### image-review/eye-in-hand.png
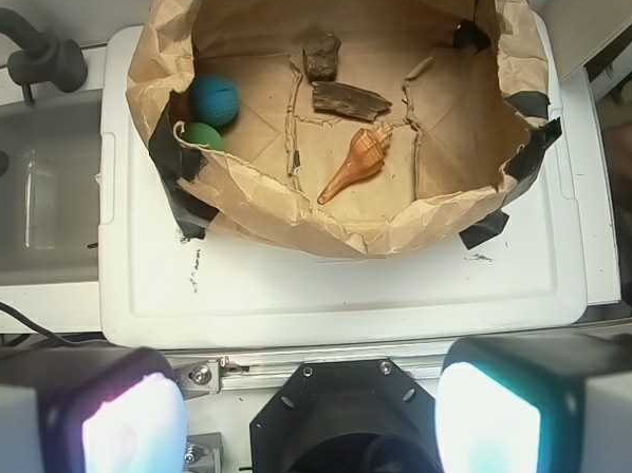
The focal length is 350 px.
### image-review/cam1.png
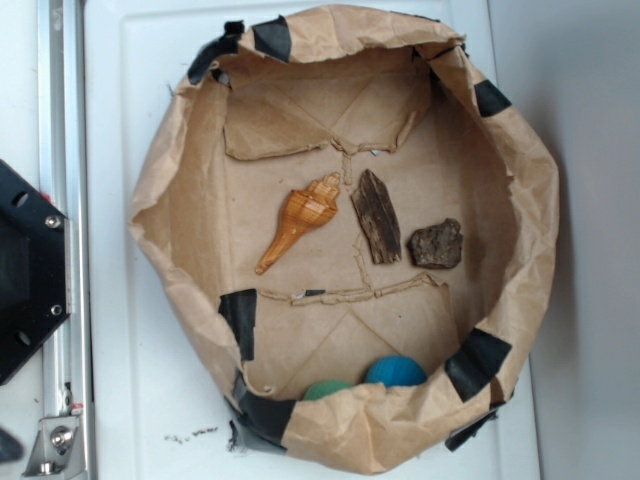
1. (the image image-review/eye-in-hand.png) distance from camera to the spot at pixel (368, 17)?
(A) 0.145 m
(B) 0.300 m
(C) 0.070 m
B
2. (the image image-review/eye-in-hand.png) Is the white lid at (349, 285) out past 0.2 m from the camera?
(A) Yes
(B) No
A
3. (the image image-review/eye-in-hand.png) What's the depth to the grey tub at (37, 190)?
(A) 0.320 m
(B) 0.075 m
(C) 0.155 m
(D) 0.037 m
A
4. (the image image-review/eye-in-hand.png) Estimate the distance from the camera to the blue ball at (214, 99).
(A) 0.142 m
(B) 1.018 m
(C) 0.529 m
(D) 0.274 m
D
